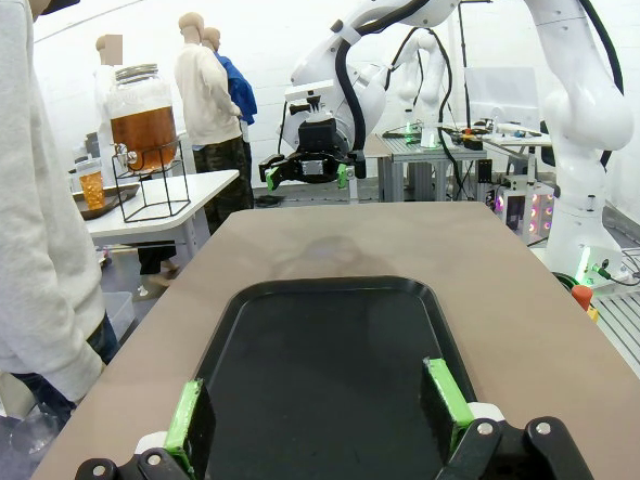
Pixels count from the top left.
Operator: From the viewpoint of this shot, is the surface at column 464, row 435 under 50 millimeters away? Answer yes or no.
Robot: No.
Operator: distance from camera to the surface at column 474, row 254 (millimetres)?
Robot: 612 millimeters.
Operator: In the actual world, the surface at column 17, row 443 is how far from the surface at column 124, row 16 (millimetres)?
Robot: 4065 millimeters.
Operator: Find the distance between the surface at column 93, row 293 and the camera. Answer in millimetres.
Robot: 506 millimeters.
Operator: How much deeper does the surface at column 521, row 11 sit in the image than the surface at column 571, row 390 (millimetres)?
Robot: 3143 millimeters.
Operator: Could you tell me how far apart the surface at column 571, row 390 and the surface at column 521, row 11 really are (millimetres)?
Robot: 4614 millimeters.
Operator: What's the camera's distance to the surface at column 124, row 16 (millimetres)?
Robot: 3361 millimeters.
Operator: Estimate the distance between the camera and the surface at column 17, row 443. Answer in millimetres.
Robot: 983 millimeters.
